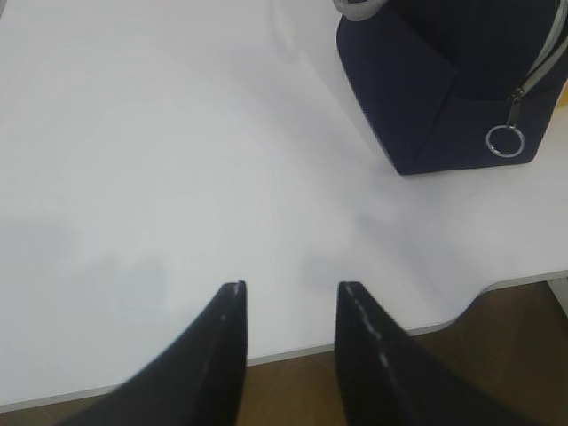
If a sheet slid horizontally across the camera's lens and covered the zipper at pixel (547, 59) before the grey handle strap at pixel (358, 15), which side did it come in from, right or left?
Right

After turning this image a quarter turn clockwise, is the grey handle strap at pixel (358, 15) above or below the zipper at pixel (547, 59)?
Above

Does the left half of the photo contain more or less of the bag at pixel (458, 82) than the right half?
Less

